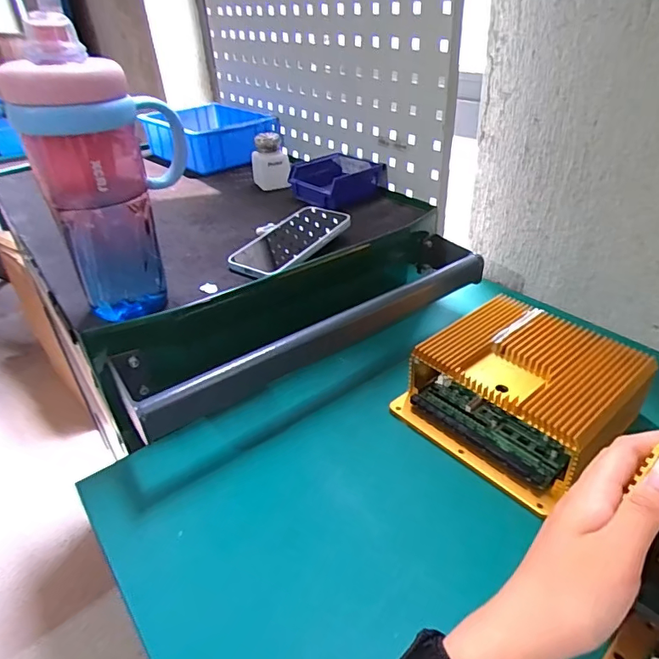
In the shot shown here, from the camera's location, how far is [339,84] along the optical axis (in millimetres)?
717

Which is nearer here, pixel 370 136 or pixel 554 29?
pixel 554 29

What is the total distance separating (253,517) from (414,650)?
0.231m

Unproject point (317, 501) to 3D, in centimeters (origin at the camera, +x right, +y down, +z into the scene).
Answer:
(-1.1, 15.9, 44.9)

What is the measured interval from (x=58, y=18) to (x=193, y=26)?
45.56 inches

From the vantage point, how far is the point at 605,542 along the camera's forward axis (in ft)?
0.724

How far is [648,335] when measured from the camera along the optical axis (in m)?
0.571

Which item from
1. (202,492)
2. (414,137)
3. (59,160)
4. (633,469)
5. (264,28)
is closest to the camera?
(633,469)

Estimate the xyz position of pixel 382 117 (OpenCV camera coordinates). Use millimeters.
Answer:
(75, -298, 675)

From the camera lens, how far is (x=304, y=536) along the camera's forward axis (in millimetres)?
430

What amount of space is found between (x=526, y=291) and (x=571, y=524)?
51.4 cm

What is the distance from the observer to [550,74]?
548 mm

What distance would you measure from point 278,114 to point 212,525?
715mm

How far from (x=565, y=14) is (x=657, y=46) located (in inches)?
4.21

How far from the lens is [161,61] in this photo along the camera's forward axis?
4.314ft

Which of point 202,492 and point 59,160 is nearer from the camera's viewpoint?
point 59,160

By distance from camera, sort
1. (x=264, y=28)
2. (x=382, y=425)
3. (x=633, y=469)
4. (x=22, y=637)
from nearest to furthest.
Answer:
(x=633, y=469), (x=382, y=425), (x=264, y=28), (x=22, y=637)

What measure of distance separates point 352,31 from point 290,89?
0.612 ft

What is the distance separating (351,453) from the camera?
18.87 inches

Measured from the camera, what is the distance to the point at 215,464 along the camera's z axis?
47.0 centimetres

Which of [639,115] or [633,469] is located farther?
[639,115]

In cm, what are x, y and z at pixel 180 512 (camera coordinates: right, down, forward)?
(-13.0, 16.1, 43.1)

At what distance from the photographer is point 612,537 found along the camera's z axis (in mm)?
221
